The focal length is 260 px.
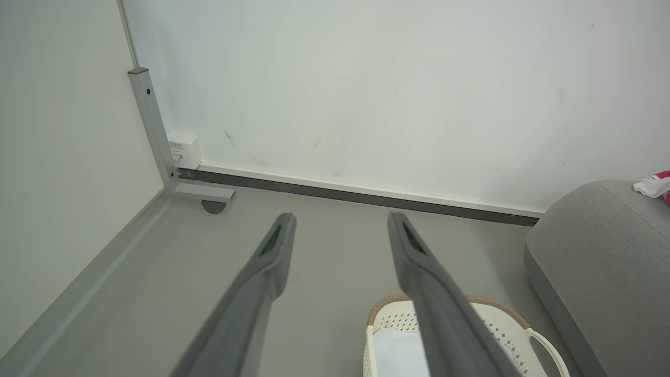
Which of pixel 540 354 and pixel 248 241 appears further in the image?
pixel 248 241

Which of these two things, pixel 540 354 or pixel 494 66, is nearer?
pixel 540 354

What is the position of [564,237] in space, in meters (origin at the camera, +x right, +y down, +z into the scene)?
(0.514, 0.085, 0.557)

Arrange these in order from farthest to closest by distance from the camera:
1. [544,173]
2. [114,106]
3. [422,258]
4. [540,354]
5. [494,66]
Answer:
[544,173] > [494,66] > [114,106] > [540,354] > [422,258]

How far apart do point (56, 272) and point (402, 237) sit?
62.2cm

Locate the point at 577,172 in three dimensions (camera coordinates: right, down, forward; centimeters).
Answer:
(76.0, -8.7, 77.7)

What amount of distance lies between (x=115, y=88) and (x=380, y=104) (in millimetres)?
605

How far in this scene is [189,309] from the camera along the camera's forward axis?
0.534 metres

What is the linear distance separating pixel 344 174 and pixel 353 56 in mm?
344

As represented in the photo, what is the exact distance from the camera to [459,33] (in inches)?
23.01

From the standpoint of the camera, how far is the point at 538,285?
62.5 centimetres

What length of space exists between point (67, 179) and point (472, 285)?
36.01 inches

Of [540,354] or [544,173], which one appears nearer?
[540,354]

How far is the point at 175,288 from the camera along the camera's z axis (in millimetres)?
567

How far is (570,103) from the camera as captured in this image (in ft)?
2.155

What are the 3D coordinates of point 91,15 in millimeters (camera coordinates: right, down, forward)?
(-432, -325, 414)

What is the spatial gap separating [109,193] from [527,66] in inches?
39.70

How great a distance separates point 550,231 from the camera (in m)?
0.597

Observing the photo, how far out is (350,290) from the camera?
622 millimetres

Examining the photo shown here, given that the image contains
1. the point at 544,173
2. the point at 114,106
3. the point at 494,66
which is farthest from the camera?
the point at 544,173

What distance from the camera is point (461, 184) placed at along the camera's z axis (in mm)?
832

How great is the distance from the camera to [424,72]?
0.641 meters

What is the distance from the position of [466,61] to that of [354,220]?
528mm
